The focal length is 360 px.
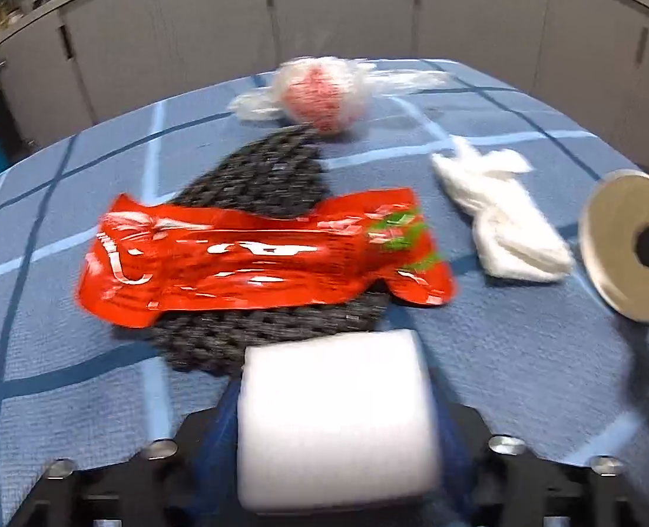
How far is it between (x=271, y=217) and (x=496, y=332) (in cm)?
10.8

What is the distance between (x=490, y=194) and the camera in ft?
0.562

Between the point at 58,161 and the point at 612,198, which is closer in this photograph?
the point at 612,198

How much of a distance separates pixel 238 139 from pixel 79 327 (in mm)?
168

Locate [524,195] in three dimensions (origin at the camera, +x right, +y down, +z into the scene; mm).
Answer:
(109, -39, 176)

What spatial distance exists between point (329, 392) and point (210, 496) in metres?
0.046

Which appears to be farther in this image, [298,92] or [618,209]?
[298,92]

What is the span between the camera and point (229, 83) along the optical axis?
0.342 meters

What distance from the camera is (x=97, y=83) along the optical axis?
1.068 metres

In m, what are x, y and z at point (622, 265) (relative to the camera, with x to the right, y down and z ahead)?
(0.150, -0.002, 0.138)

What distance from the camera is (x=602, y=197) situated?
141 millimetres

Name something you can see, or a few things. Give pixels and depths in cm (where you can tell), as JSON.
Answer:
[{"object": "white foam block", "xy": [334, 419], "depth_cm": 9.4}, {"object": "blue checked tablecloth", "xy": [8, 372]}, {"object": "red wrapper", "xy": [262, 259], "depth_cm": 14.4}, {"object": "black woven mat", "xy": [267, 183], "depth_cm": 16.7}, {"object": "crumpled white tissue", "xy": [503, 219], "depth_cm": 16.3}]

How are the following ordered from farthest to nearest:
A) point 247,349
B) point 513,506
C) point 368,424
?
point 247,349 → point 368,424 → point 513,506

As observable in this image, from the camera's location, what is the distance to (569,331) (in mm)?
135

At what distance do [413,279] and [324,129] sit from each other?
0.137 metres

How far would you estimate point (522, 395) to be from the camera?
117 mm

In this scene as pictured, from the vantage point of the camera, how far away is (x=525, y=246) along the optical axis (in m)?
0.151

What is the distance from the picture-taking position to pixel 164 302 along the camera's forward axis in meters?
0.133
